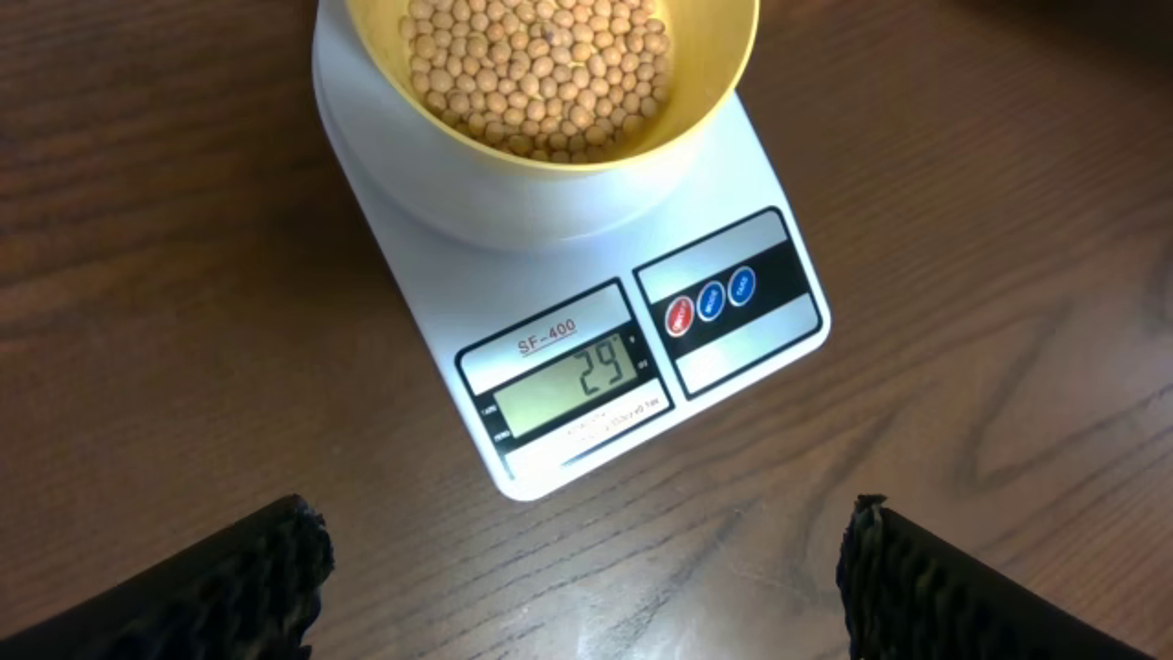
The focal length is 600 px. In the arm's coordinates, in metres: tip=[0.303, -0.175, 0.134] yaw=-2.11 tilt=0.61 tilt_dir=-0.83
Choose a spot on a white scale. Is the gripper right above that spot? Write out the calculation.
White scale: at (609, 321)
Spot straight below the gripper: (520, 465)
Gap right in the image ~ 0.032 m
Gap up in the image ~ 0.054 m
Image right, in the arm's axes = (cos(yaw), sin(yaw)) = (cos(-2.11), sin(-2.11)) = (-0.513, -0.858)
Image up, in the arm's axes = (-sin(yaw), cos(yaw)) = (0.858, -0.513)
Move = gap right * image right + gap up * image up = 0.032 * (-0.513, -0.858) + 0.054 * (0.858, -0.513) = (0.030, -0.055) m
Target = tip + move = (0.303, -0.175) + (0.030, -0.055) = (0.333, -0.230) m
Length of the move = sqrt(0.030**2 + (-0.055)**2) = 0.063 m
Lined up (within 0.02 m)? 0.063 >= 0.02, so no
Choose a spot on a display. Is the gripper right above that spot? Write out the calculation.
Display: at (592, 369)
Spot straight below the gripper: (520, 465)
Gap right in the image ~ 0.026 m
Gap up in the image ~ 0.036 m
Image right, in the arm's axes = (cos(yaw), sin(yaw)) = (cos(-2.11), sin(-2.11)) = (-0.513, -0.858)
Image up, in the arm's axes = (-sin(yaw), cos(yaw)) = (0.858, -0.513)
Move = gap right * image right + gap up * image up = 0.026 * (-0.513, -0.858) + 0.036 * (0.858, -0.513) = (0.018, -0.041) m
Target = tip + move = (0.303, -0.175) + (0.018, -0.041) = (0.321, -0.216) m
Length of the move = sqrt(0.018**2 + (-0.041)**2) = 0.045 m
Lined up (within 0.02 m)? 0.045 >= 0.02, so no
